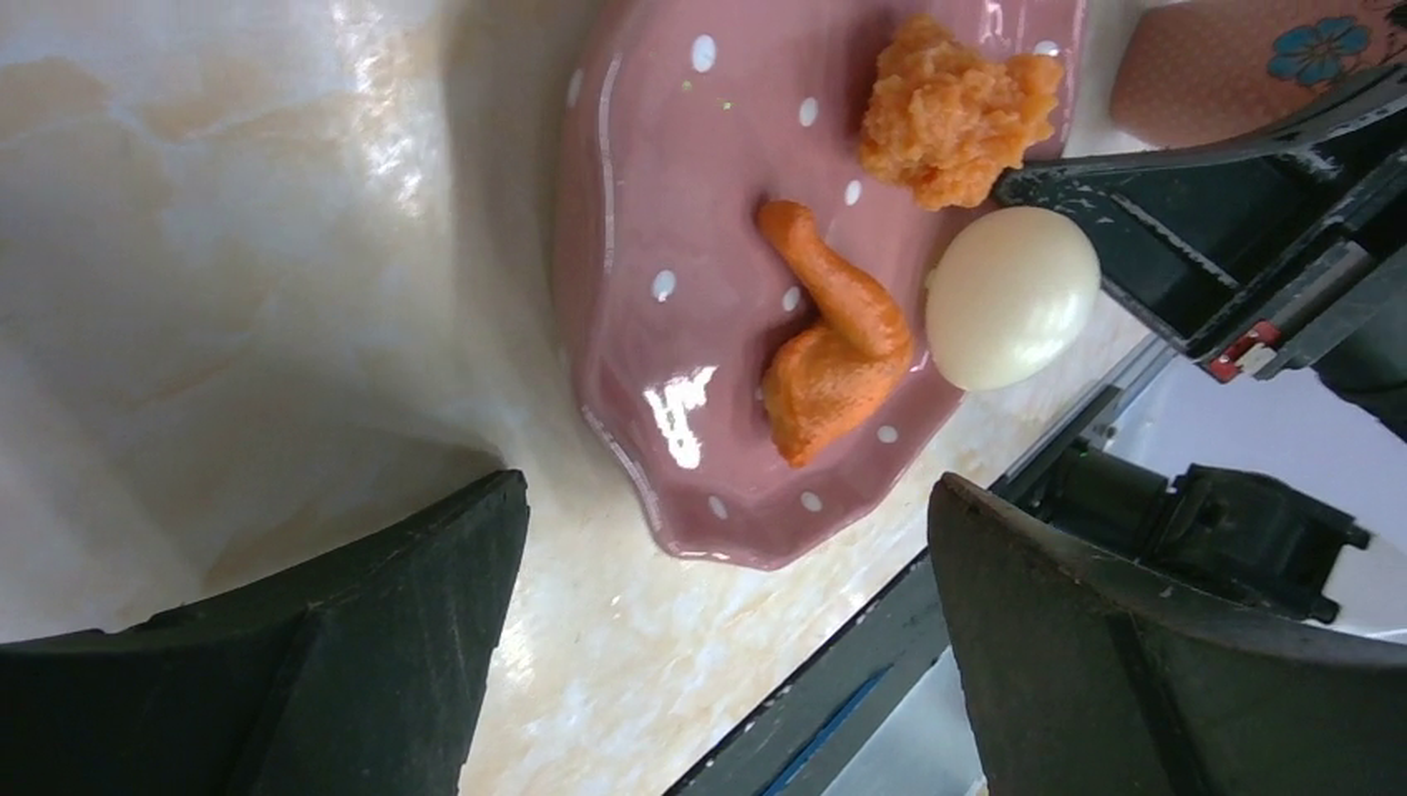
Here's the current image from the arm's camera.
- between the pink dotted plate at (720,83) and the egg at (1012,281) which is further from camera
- The egg
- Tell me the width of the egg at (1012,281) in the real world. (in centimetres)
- Approximately 5.4 centimetres
